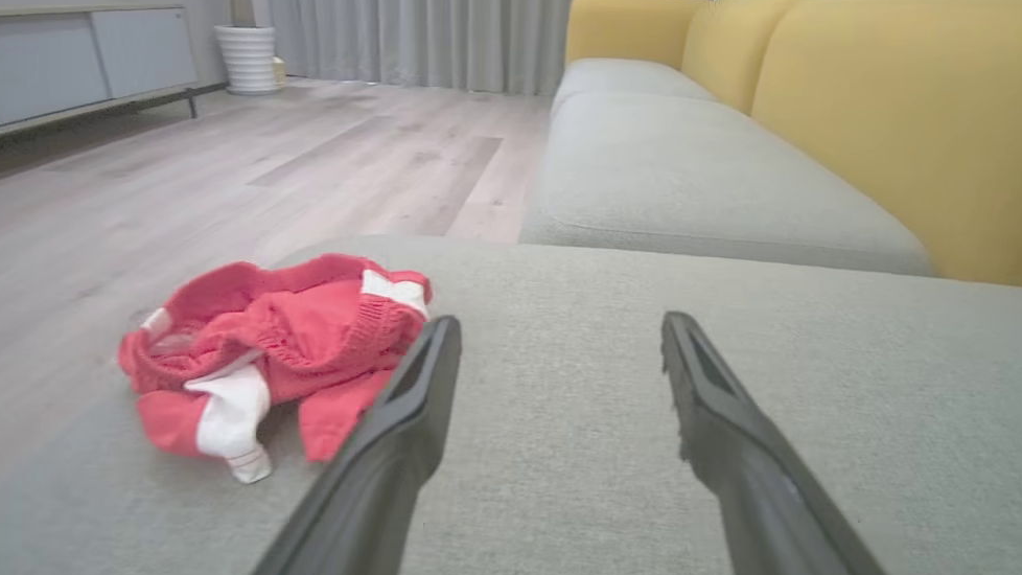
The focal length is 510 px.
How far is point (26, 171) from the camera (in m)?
1.633
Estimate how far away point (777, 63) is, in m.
1.413
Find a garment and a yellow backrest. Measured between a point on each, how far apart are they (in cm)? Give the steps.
Garment: pixel (261, 338), depth ~ 26.2 cm
Yellow backrest: pixel (1009, 105), depth ~ 62.6 cm
Difference across the image ~ 77.4 cm
Depth difference = 62.6 - 26.2 = 36.4 cm
Total distance = sqrt(difference across the image**2 + depth difference**2) = sqrt(77.4**2 + 36.4**2) = 85.5 cm
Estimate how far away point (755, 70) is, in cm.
160.6
